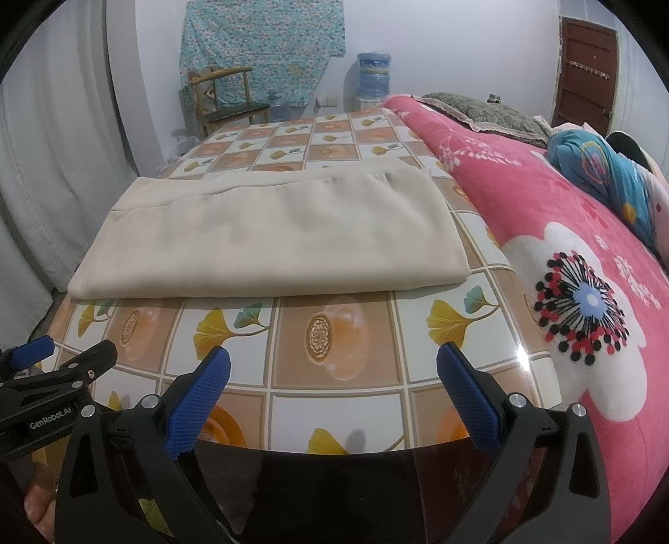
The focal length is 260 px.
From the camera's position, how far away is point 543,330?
0.190 metres

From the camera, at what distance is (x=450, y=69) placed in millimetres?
1455

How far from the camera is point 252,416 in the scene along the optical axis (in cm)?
15.8

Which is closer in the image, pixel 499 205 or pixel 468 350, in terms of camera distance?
pixel 468 350

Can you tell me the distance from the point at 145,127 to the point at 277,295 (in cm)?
194.7

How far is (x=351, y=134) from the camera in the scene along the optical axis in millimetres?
541

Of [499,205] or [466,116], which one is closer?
[499,205]

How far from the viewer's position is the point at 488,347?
0.173 metres

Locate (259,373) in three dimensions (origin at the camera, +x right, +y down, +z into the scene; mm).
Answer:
(-54, 74, 180)

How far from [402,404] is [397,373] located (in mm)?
24

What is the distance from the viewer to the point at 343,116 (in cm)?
64.6

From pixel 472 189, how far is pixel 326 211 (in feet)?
0.794

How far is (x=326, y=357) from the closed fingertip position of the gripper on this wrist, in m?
0.064

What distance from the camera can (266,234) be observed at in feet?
0.798

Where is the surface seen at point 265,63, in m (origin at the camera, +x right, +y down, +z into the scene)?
(-0.525, -1.686, 1.480)

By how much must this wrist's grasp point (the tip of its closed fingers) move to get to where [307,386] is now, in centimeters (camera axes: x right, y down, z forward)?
(-1.9, 4.3, 4.4)

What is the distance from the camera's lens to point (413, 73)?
4.942 ft

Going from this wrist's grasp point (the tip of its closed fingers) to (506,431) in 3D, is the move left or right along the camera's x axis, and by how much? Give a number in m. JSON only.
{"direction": "right", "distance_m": 0.051}

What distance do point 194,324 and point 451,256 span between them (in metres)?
0.243

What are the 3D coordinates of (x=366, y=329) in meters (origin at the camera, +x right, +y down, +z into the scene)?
(0.028, 0.043, 0.203)

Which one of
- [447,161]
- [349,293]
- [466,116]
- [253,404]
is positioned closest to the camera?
[253,404]

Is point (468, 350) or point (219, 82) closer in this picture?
point (468, 350)

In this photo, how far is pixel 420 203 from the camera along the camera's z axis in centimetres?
26.7

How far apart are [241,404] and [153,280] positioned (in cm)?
15.4

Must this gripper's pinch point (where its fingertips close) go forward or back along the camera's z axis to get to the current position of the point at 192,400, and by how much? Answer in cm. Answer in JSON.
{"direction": "back", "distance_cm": 5.6}

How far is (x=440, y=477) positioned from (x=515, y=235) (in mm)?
270

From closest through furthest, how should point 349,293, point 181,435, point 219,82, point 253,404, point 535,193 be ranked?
point 181,435 < point 253,404 < point 349,293 < point 535,193 < point 219,82
